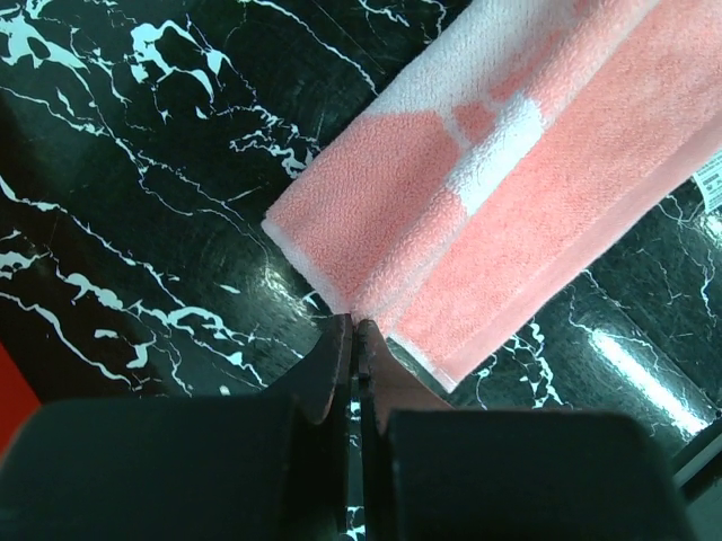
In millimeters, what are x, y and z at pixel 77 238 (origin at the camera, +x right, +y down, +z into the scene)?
(-139, -18, 212)

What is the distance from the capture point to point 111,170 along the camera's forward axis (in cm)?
20.5

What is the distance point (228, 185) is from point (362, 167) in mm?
66

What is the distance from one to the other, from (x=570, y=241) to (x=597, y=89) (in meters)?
0.076

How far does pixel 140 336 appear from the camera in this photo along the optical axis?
0.750ft

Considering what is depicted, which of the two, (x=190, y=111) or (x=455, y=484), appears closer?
(x=455, y=484)

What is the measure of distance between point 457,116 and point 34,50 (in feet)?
0.610

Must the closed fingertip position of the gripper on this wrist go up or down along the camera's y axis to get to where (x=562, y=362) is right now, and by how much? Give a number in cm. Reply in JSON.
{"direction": "down", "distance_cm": 3.3}

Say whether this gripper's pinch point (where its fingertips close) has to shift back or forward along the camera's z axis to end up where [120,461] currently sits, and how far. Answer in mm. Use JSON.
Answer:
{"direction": "back", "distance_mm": 118}

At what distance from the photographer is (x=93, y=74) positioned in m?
0.194

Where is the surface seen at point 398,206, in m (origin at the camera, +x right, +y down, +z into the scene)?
(0.016, -0.031, 0.198)

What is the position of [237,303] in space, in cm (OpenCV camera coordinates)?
(-6.5, 1.5, 22.9)

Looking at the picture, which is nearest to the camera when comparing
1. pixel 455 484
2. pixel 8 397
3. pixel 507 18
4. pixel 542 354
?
pixel 455 484

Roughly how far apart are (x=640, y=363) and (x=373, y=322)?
0.212 m

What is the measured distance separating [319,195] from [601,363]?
0.195 m

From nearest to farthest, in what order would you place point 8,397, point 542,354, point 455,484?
1. point 455,484
2. point 8,397
3. point 542,354

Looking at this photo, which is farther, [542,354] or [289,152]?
[542,354]

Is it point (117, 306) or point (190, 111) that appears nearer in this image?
point (190, 111)

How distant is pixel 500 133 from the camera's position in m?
0.144

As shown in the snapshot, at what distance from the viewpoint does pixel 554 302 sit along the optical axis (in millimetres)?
248

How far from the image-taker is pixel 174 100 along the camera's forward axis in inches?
7.87

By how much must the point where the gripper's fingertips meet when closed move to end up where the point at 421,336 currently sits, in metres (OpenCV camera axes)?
(0.034, 0.014, 0.089)

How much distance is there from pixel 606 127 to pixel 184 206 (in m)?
0.211

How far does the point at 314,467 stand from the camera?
0.050 m

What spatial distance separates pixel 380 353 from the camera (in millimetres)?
107

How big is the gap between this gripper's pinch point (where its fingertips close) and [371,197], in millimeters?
75

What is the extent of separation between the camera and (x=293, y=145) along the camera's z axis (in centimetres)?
21.1
